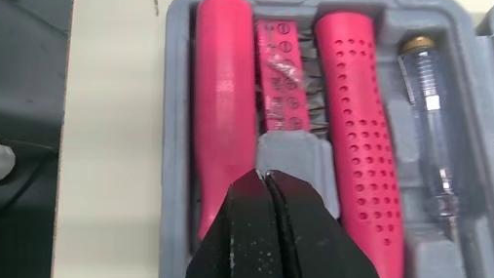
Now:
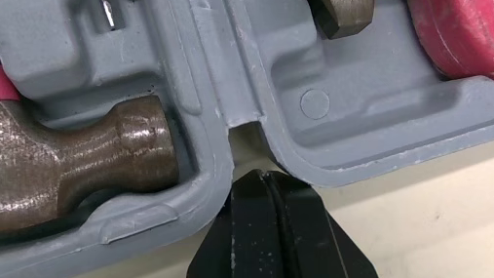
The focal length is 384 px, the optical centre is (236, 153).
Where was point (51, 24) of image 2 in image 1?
out of view
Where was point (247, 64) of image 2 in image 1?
out of view
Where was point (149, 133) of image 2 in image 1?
out of view
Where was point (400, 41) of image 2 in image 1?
out of view
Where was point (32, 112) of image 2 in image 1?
out of view
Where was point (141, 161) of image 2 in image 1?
out of view
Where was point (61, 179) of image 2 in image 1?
out of view
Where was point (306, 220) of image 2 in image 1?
on the gripper
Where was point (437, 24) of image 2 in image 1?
out of view
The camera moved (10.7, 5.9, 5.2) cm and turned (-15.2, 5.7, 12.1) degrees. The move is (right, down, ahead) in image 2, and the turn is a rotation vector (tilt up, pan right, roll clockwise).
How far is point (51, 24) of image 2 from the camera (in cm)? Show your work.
Same point in image 1: out of view, so can't triangulate
Depth by eye: about 8.2 cm
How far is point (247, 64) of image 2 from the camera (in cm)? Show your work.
Same point in image 1: out of view, so can't triangulate
Depth by eye: about 8.7 cm
